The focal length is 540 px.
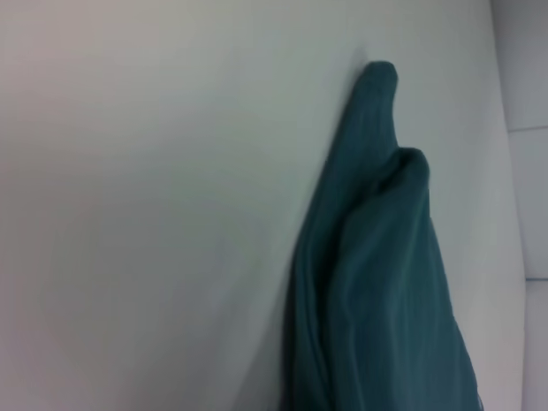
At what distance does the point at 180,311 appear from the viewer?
14.3 cm

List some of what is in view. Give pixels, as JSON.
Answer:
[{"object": "shirt", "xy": [378, 283]}]

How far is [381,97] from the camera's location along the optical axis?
0.27 meters

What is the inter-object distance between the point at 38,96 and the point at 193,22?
6.1 cm

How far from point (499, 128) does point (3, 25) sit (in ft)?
2.79

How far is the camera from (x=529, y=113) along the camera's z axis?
0.92m

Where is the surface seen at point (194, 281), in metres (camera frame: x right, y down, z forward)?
(-0.022, 0.021, 0.148)

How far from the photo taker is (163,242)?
0.14 meters

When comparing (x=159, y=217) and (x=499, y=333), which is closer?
(x=159, y=217)

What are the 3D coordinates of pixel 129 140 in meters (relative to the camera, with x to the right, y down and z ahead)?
(-0.034, -0.016, 0.128)

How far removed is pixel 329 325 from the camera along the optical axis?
8.14 inches

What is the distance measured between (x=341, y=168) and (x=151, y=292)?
0.420 feet

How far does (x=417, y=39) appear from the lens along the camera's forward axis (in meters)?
0.40

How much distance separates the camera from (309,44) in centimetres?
22.6

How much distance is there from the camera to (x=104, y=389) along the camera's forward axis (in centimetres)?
11.8

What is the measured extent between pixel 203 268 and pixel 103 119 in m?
0.05

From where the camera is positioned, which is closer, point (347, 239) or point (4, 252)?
point (4, 252)

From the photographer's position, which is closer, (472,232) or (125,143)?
(125,143)
